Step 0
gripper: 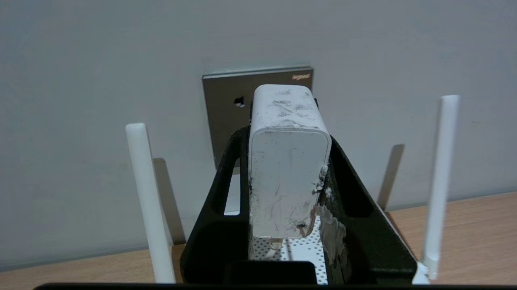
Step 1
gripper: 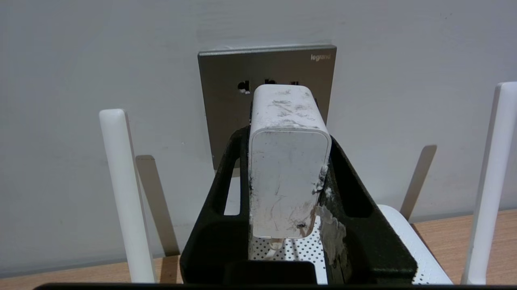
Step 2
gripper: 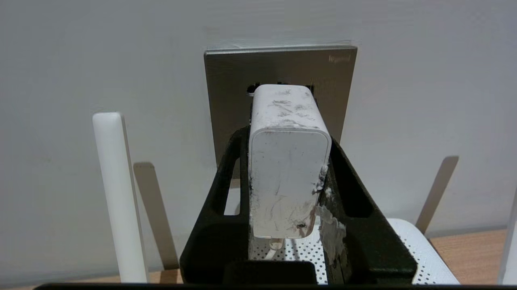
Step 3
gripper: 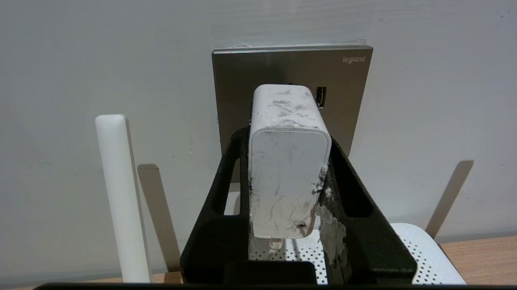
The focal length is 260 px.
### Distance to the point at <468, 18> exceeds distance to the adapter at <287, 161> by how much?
around 5.0 cm

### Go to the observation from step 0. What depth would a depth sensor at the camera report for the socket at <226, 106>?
around 21.7 cm

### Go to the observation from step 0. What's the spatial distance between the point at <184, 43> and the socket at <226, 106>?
around 5.7 cm

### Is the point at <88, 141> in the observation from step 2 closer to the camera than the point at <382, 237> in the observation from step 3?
no

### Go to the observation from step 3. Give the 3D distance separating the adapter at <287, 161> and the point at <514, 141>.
around 22.2 cm

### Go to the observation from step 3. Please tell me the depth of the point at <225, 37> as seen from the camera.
around 14.3 cm

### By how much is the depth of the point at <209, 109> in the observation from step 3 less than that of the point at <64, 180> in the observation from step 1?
4.1 cm

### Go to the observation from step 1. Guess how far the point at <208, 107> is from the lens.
around 18.1 cm

